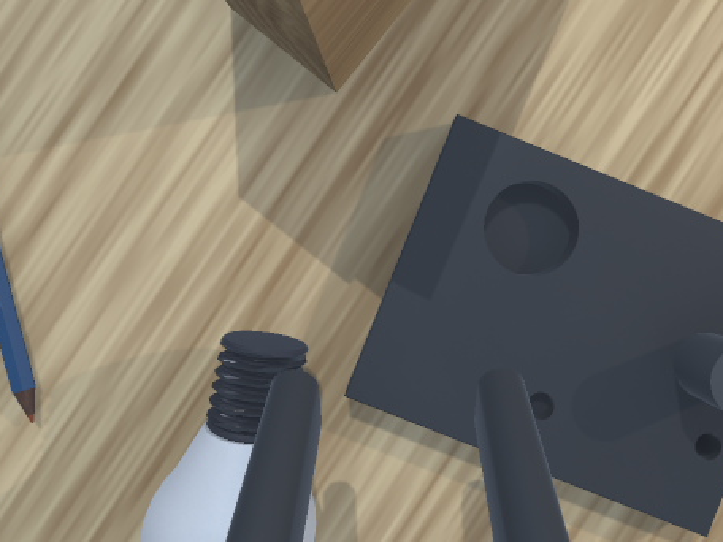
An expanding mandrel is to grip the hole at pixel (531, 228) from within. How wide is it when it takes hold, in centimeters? 3
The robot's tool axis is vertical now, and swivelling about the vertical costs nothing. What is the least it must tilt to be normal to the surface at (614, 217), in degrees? 0
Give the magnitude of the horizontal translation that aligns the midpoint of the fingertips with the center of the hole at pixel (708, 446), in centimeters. 10
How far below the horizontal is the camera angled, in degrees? 85
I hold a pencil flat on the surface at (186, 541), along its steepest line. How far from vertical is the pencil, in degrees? 65
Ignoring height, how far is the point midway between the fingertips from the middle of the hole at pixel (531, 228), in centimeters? 6
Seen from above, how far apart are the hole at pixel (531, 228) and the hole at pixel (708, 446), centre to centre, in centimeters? 9
